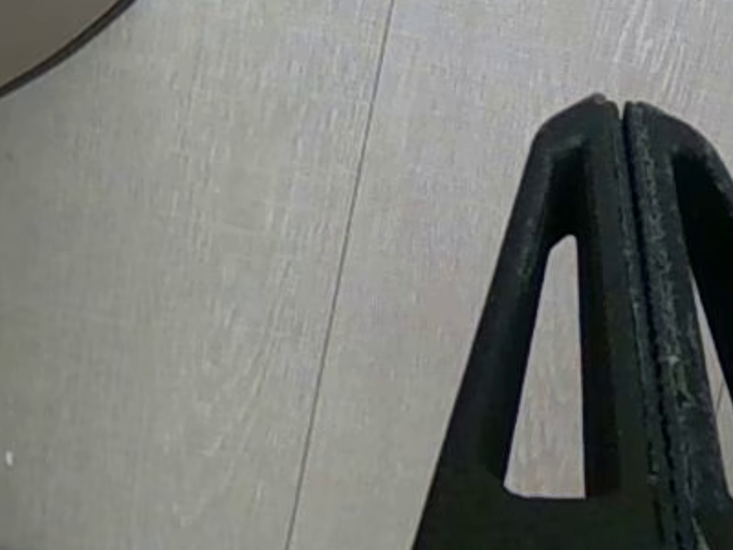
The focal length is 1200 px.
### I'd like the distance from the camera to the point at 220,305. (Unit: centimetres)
66.6 centimetres

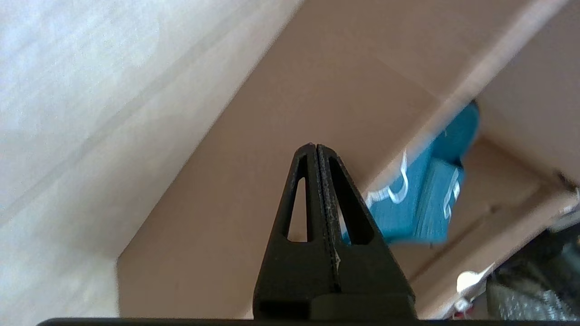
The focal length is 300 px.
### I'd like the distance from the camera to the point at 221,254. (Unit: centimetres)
17.3 centimetres

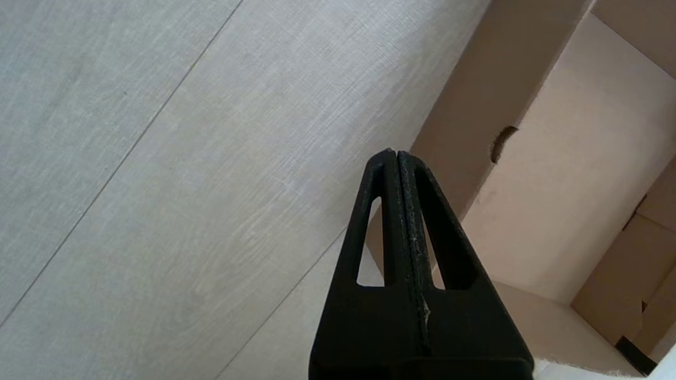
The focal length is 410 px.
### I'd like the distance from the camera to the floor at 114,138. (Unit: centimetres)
32.3 centimetres

